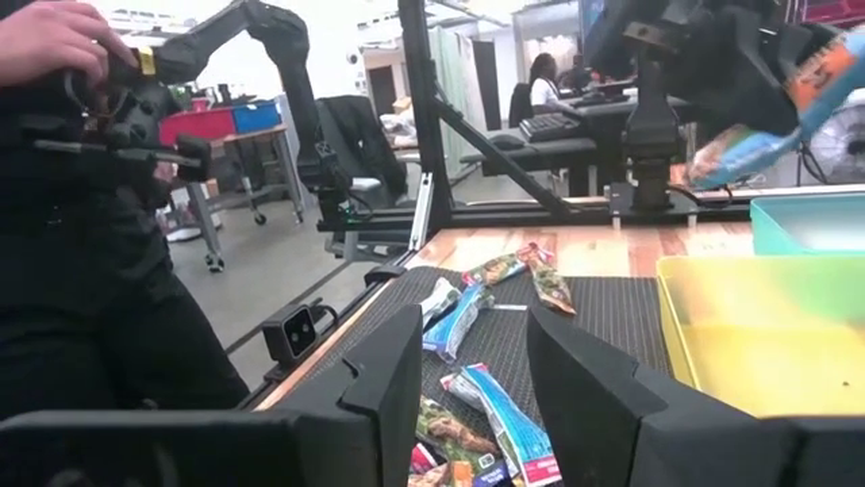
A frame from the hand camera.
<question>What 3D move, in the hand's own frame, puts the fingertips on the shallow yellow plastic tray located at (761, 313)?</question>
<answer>288 millimeters to the right, 139 millimeters down, 255 millimeters forward</answer>
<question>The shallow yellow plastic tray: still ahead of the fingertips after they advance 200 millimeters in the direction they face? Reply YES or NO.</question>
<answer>YES</answer>
